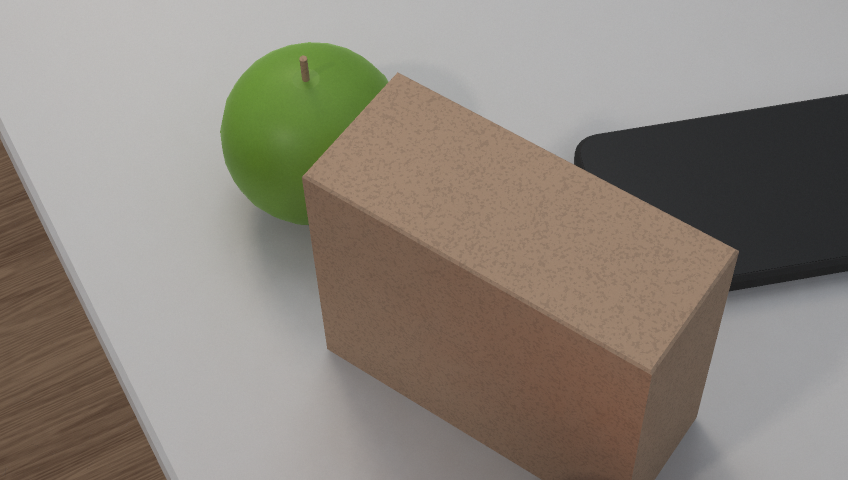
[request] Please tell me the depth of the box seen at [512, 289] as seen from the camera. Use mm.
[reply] approximately 415 millimetres
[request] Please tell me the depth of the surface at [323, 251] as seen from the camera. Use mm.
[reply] approximately 465 millimetres
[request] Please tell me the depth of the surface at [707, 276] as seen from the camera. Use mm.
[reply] approximately 416 millimetres
